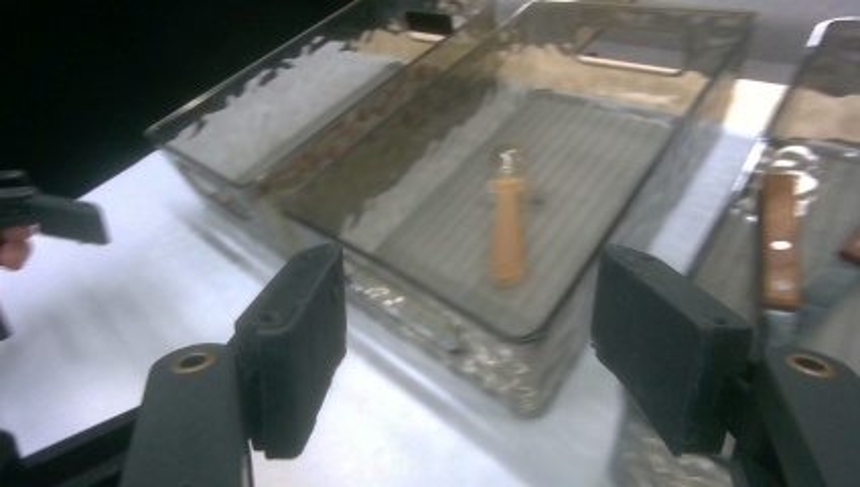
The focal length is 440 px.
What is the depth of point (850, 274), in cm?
21.8
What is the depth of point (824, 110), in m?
0.268
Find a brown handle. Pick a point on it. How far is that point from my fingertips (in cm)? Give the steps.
Where the fingertips would meet: pixel (464, 269), depth ≈ 11.2 cm
Brown handle: pixel (779, 224), depth ≈ 23.6 cm
Ahead = object depth − fingertip depth = 23.6 − 11.2 = 12.4 cm
Right of the fingertips ≈ 18.0 cm
Down from the fingertips ≈ -1.7 cm
Distance = √(ahead² + right² + down²) = √(12.4² + 18.0² + (-1.7)²) = 21.9 cm
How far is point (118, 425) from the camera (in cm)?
6.0
